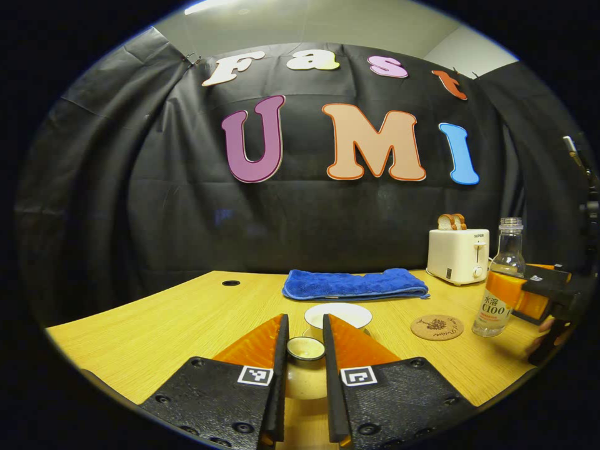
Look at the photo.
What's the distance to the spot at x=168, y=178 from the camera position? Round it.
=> roughly 60 centimeters
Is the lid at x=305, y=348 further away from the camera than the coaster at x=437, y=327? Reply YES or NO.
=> NO
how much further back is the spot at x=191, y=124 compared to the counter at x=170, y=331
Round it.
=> roughly 40 centimeters
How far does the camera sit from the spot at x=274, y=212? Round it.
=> roughly 63 centimeters
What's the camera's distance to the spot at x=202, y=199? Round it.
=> roughly 65 centimeters
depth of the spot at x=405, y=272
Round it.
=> roughly 47 centimeters
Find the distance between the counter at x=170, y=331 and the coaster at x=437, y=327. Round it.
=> roughly 42 centimeters
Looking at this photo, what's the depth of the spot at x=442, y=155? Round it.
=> roughly 54 centimeters
